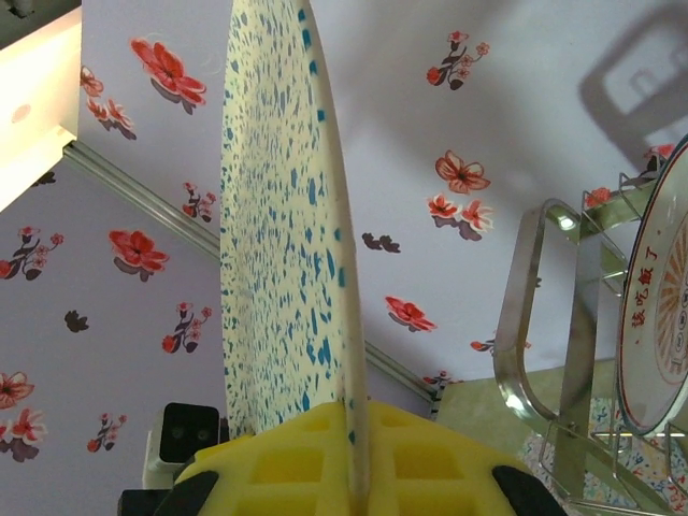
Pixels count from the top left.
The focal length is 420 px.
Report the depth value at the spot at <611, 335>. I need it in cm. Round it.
63 centimeters.
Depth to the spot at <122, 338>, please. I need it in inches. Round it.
30 inches.
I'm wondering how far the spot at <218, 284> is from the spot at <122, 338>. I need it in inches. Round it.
8 inches.
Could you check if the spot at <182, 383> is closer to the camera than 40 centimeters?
No.
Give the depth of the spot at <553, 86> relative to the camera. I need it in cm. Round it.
40 centimeters.
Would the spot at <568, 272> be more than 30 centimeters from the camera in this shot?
Yes.
